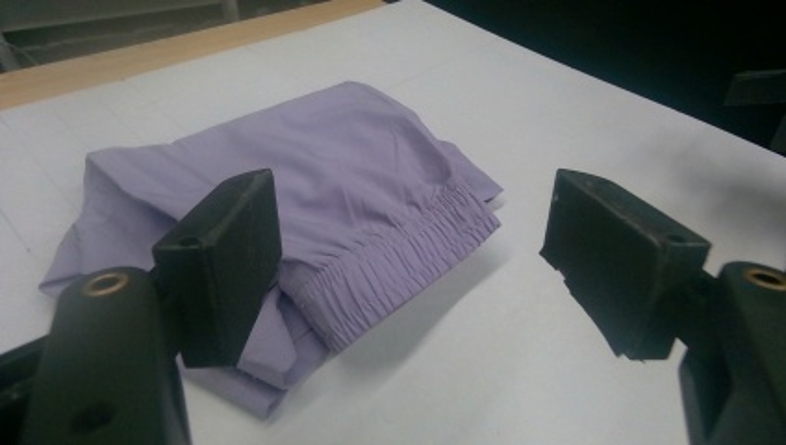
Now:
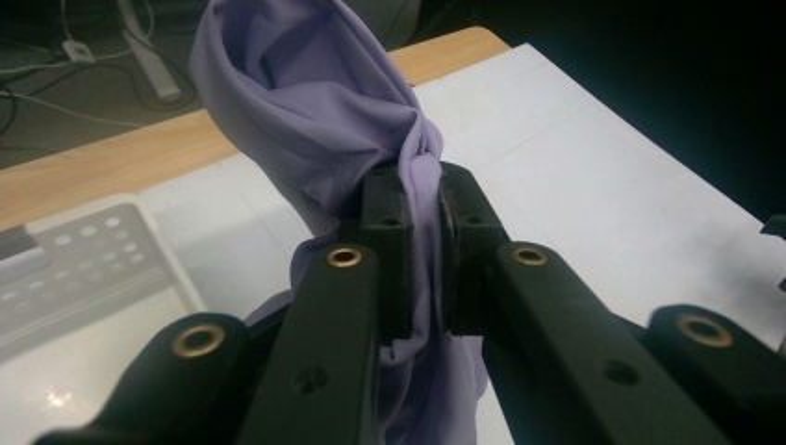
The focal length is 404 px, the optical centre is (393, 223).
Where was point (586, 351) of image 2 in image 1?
on the gripper
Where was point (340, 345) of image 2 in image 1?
on the gripper
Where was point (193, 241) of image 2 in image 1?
out of view
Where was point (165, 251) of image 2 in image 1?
out of view
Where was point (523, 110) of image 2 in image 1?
[410, 50]
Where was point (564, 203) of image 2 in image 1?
[467, 130]
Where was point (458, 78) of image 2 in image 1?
[327, 29]
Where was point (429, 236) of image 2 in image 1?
moved
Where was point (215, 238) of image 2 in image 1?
out of view
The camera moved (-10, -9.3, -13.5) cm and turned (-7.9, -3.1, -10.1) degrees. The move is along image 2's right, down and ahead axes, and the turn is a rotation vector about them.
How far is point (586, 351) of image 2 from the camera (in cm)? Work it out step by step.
Same point in image 1: it moves with the camera, so can't triangulate
Estimated depth ~ 5.7 cm
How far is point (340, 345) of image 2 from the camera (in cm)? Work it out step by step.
Same point in image 1: it moves with the camera, so can't triangulate
Estimated depth ~ 5.8 cm
